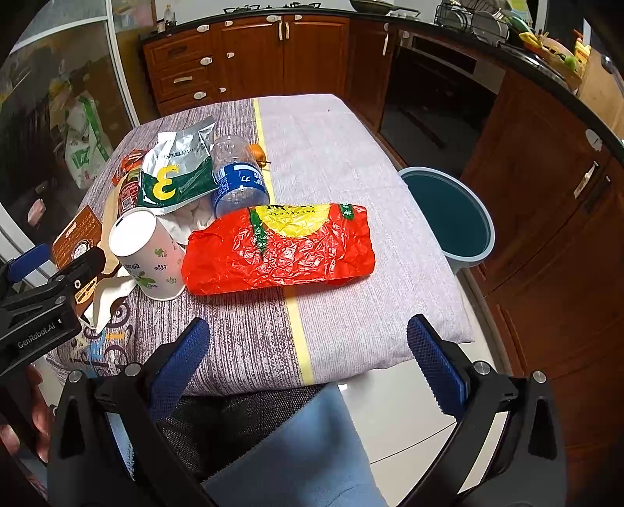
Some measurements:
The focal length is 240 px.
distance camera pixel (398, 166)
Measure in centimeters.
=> In this image, the depth of pixel (398, 166) is roughly 104.3 cm.
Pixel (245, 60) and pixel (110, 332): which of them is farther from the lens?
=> Comparing pixel (110, 332) and pixel (245, 60), the more distant object is pixel (245, 60).
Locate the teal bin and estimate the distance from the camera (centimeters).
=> (449, 215), 49.1 cm
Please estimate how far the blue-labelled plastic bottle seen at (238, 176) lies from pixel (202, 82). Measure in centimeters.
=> The segment joining the blue-labelled plastic bottle seen at (238, 176) and pixel (202, 82) has a length of 139.5 cm.
